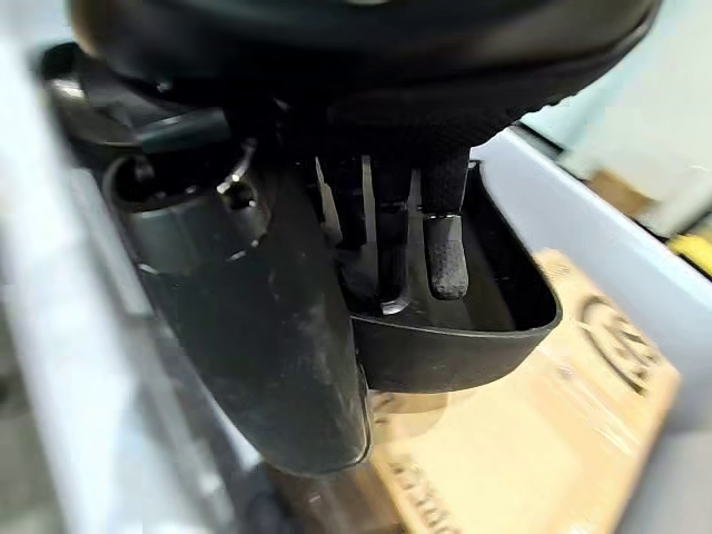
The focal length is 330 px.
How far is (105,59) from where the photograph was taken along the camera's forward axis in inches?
1.61

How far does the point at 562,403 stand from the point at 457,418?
0.072 metres

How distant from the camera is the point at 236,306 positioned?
5.4 cm

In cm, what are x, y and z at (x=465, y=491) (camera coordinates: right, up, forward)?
(4.6, -8.9, 14.1)

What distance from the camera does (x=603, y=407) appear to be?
0.646ft

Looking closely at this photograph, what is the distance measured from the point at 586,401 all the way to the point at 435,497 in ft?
0.393

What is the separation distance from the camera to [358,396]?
0.084m

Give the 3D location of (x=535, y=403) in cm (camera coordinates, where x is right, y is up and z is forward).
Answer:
(9.7, -6.8, 18.2)

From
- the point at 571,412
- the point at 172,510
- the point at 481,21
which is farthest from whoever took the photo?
the point at 571,412

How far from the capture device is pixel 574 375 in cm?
20.5

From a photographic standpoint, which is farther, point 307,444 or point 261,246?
point 307,444

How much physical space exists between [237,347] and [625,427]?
0.234 m

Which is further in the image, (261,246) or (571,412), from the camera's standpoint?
(571,412)

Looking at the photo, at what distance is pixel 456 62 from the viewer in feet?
0.144

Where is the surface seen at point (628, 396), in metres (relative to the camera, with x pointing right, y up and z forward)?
(0.170, -0.075, 0.210)

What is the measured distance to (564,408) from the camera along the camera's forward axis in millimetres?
186

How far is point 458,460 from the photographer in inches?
5.80

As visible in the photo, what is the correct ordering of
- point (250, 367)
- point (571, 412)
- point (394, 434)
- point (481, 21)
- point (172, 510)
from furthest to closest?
1. point (571, 412)
2. point (394, 434)
3. point (172, 510)
4. point (250, 367)
5. point (481, 21)

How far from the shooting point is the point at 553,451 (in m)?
0.167

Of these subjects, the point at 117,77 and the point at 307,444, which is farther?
the point at 307,444

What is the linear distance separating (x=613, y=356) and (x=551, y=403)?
81 millimetres

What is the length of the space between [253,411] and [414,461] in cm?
9.7
